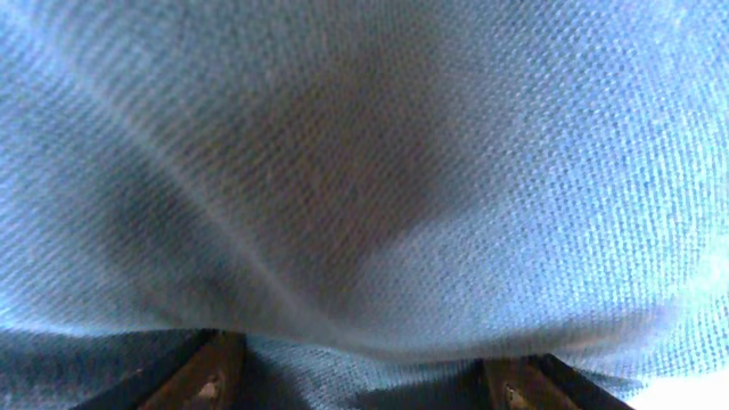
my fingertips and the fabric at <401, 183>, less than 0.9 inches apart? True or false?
false

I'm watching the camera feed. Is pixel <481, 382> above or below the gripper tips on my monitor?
below

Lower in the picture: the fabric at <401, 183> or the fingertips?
the fingertips

